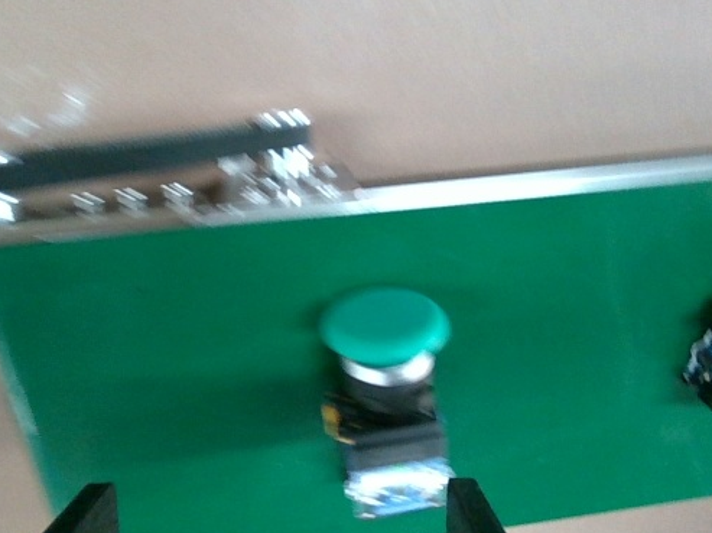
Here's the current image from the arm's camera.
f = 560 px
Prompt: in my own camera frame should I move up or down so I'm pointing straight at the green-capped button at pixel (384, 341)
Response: Up.

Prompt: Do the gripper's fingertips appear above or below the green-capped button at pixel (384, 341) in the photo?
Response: Below.

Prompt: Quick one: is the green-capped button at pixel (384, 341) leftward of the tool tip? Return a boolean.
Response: False

